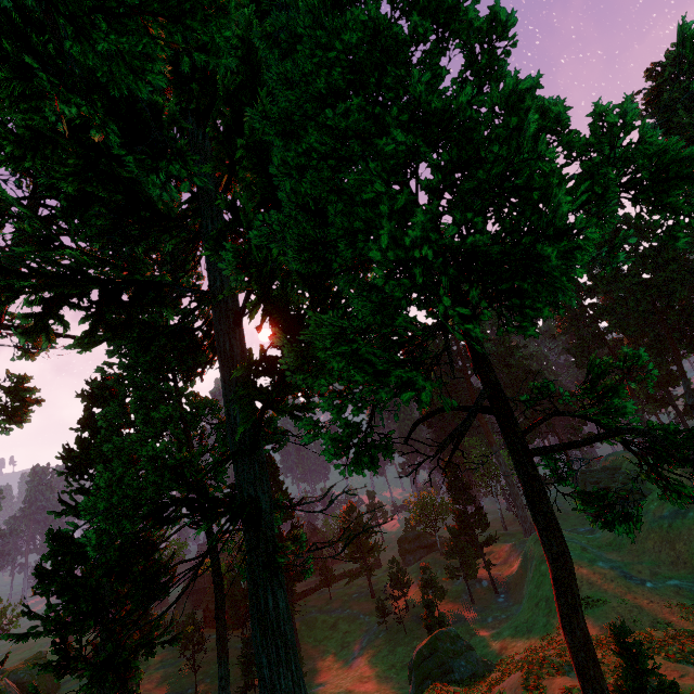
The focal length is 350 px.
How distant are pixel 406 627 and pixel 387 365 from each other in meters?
49.2

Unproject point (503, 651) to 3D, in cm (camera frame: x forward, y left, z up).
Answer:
(2978, -1345, -2611)

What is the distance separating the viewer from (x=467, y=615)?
39.7 meters

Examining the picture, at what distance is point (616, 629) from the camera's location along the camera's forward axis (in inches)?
489

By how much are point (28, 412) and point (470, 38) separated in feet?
112

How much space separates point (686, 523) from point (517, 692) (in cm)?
2498

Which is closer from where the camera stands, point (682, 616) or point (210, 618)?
point (682, 616)

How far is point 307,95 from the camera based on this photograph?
9.04 m

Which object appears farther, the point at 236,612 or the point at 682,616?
the point at 236,612

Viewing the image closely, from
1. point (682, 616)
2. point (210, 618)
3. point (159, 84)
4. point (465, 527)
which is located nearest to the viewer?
point (159, 84)

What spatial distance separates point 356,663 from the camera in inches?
1484

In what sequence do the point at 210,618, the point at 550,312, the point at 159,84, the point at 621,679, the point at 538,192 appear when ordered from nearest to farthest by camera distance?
the point at 538,192 → the point at 550,312 → the point at 159,84 → the point at 621,679 → the point at 210,618

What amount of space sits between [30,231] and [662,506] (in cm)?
5150

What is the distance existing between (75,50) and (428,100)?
5.61m

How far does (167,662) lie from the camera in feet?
158

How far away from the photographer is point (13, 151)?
14.1 m

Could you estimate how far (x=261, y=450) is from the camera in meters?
14.8

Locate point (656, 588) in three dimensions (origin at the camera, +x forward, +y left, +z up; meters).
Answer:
(27.41, -24.45, -19.06)

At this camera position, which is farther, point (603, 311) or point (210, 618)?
point (210, 618)

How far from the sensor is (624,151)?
4.80 meters

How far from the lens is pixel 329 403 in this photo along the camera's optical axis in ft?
20.4

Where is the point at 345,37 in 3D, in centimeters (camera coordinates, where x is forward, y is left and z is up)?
(691, 3, 616)

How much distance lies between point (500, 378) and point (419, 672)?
5297cm
